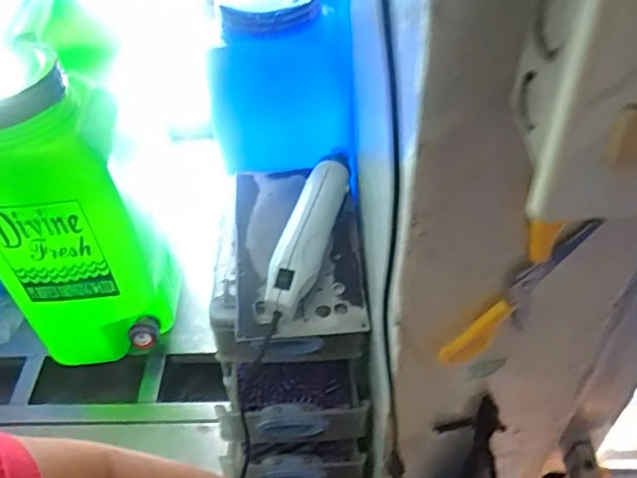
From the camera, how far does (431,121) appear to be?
0.828ft

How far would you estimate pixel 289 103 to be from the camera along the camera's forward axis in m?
0.82

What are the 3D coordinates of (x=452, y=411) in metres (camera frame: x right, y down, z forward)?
(0.098, 0.126, 0.431)

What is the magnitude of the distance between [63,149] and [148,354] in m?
0.38

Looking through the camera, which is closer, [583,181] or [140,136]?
[583,181]

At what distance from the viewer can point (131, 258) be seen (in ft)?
2.15

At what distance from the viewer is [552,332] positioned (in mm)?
366

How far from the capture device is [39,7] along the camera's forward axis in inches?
27.87

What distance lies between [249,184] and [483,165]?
438mm

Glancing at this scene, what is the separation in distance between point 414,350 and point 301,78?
0.49 metres

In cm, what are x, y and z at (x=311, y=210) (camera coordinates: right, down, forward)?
(-0.7, -2.7, 57.3)

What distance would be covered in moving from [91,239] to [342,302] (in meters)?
0.28

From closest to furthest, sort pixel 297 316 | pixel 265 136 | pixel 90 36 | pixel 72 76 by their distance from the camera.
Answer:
pixel 297 316 < pixel 72 76 < pixel 90 36 < pixel 265 136

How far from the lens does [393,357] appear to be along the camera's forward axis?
0.39 meters

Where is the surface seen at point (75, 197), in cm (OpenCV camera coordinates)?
(-24.1, -4.2, 57.9)

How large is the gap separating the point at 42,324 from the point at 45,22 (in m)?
0.38

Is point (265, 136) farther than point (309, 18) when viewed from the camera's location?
Yes

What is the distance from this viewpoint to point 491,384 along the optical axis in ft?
1.35

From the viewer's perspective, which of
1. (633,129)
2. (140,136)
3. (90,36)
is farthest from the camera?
(140,136)

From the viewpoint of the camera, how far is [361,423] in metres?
0.59

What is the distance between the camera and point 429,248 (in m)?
0.31

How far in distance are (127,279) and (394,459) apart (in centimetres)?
38.2
